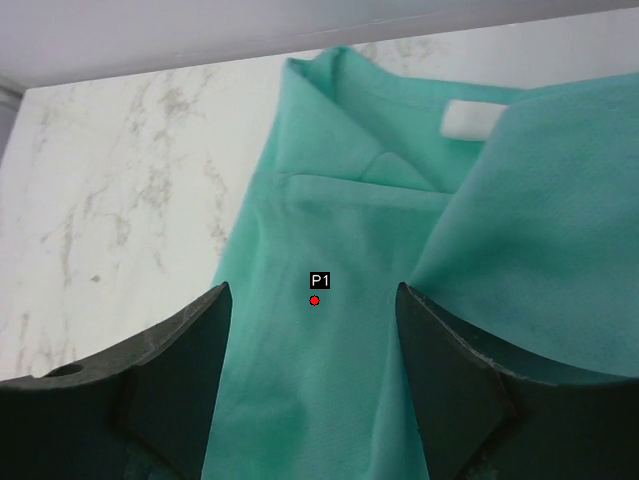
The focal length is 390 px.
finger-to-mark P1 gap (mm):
13
